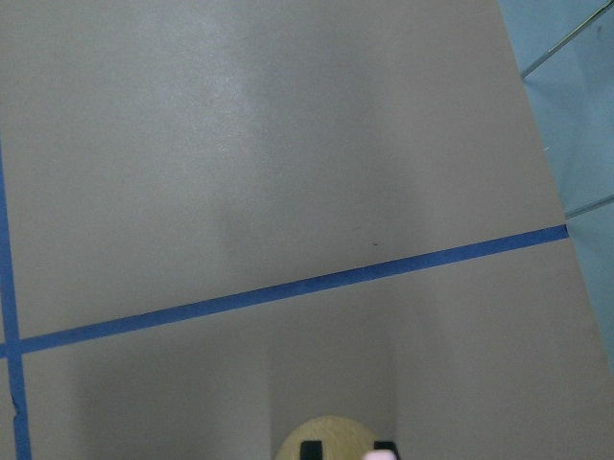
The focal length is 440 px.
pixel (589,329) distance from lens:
12.3 inches.
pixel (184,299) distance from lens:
12.3 inches.
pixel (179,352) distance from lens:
12.1 inches.
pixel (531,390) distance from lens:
12.0 inches.
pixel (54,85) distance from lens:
13.2 inches.
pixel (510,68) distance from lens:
13.5 inches.
